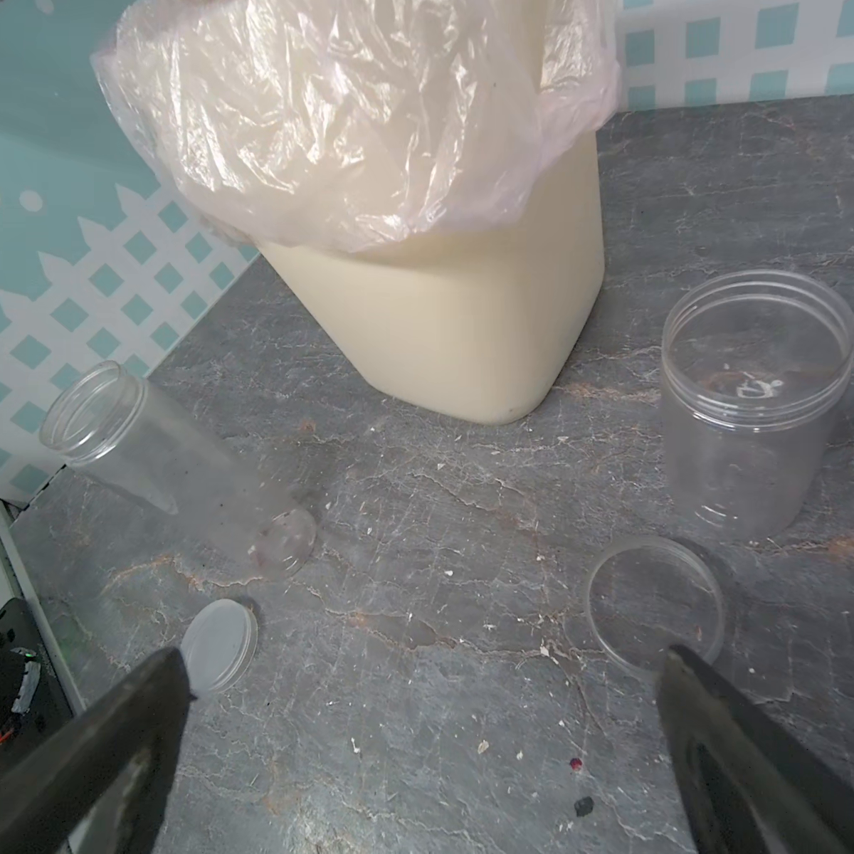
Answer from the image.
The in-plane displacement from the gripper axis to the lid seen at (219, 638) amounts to 14.5 centimetres to the left and 19.1 centimetres down.
